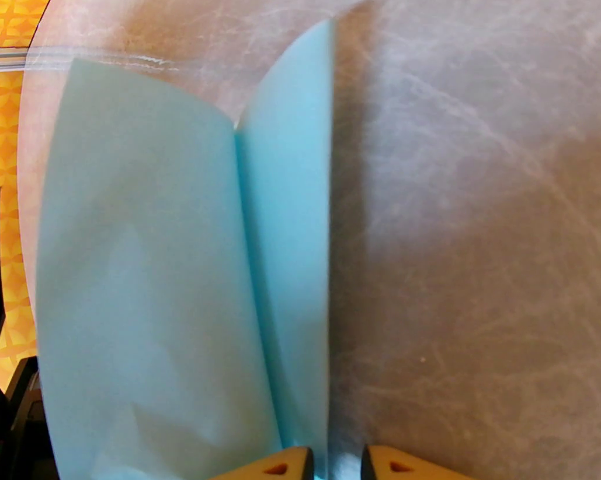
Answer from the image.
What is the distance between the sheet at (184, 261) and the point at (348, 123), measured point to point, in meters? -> 0.05 meters
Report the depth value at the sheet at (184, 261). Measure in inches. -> 3 inches
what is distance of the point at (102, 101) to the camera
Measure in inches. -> 3 inches
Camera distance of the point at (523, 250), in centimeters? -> 6 centimeters
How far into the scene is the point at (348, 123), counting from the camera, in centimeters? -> 8 centimeters
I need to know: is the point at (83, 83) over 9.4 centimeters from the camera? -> no
